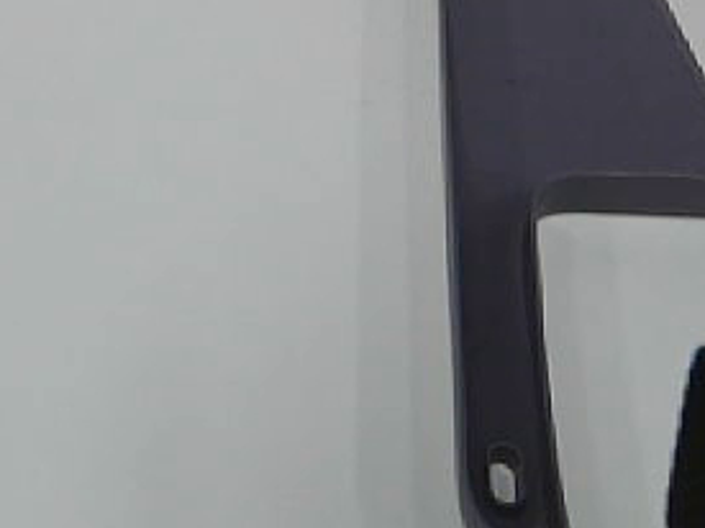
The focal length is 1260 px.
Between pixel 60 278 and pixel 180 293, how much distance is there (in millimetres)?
44

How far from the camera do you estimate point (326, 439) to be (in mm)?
418

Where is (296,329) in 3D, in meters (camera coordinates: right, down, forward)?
(-0.020, 0.022, 0.443)

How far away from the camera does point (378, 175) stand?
0.484m

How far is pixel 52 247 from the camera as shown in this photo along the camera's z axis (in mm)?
457

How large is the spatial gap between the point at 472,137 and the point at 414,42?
5.6cm

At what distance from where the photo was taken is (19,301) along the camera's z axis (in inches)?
17.40

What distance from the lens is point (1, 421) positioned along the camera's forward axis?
414 mm

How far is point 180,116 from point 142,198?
44 millimetres

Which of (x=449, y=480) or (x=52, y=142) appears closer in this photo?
(x=449, y=480)

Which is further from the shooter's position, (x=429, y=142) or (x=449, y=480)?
(x=429, y=142)

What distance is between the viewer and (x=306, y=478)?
0.410m

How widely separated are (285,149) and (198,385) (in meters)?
0.108

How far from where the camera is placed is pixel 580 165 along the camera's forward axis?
493mm

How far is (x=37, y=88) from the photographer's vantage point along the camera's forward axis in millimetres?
502

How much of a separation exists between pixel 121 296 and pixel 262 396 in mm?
63

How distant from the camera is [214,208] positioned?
47.1cm

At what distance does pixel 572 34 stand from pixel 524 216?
0.104 m

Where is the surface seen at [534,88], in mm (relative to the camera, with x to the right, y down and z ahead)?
(73, -71, 515)

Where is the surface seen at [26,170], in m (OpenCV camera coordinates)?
(-0.125, -0.035, 0.477)
